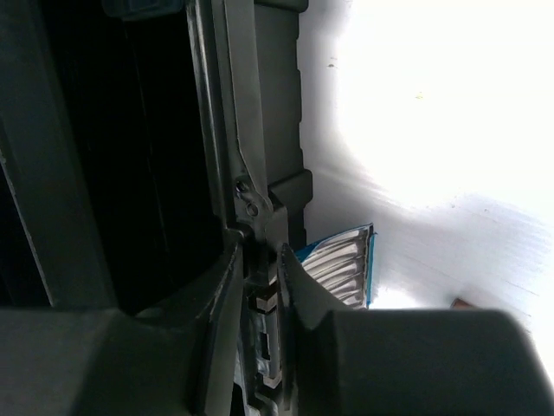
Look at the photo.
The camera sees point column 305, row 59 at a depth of 20.7 centimeters.
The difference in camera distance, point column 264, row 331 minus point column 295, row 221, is -8.9 centimeters.
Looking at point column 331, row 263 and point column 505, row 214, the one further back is point column 331, row 263.
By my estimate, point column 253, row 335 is 15.4 centimeters from the camera.
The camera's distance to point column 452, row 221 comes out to 19.3 centimeters.
